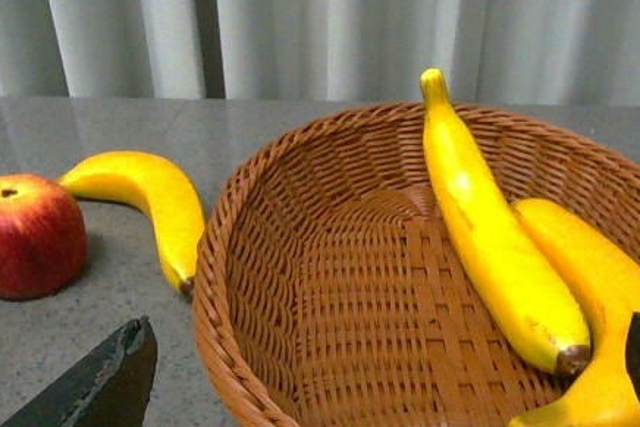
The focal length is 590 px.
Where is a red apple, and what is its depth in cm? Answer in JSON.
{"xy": [21, 235], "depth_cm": 32.4}
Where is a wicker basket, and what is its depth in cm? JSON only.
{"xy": [357, 357], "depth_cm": 29.5}
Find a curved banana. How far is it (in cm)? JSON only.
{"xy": [144, 181], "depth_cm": 40.7}
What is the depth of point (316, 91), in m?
0.672
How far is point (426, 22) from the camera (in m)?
0.631
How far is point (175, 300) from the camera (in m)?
0.348
